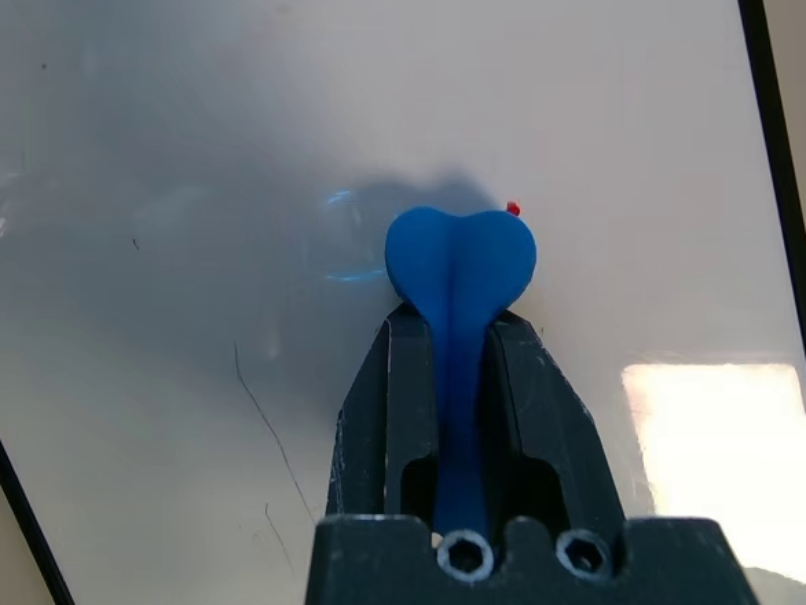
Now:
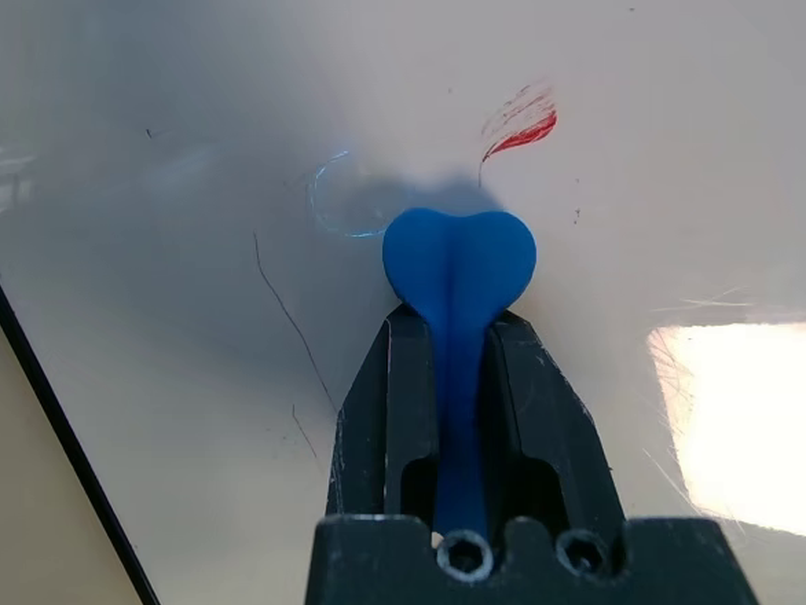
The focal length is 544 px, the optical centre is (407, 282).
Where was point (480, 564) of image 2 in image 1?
on the gripper
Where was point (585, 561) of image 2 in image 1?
on the gripper
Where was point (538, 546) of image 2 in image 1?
on the gripper
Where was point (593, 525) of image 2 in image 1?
on the gripper
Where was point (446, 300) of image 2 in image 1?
moved
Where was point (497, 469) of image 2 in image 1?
on the gripper
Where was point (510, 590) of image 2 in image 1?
on the gripper
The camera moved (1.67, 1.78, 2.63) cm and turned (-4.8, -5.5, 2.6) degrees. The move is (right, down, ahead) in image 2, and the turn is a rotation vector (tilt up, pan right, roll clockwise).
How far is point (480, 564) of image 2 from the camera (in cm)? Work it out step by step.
Same point in image 1: it moves with the camera, so can't triangulate
Depth ≈ 6.3 cm
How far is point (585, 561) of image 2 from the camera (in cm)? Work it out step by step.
Same point in image 1: it moves with the camera, so can't triangulate
Depth ≈ 6.4 cm
